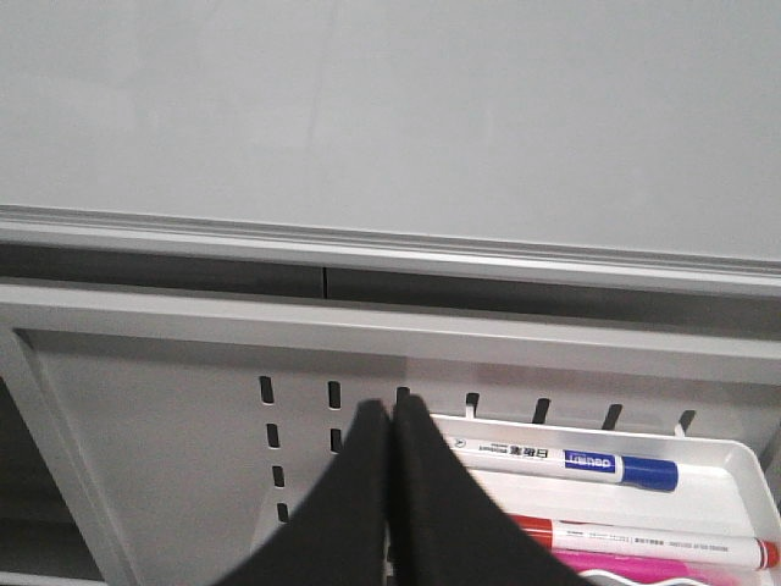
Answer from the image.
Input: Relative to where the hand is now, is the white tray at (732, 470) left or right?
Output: Right
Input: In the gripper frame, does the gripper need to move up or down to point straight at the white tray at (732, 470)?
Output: Down
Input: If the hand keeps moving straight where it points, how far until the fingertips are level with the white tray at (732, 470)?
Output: ~17.9 centimetres
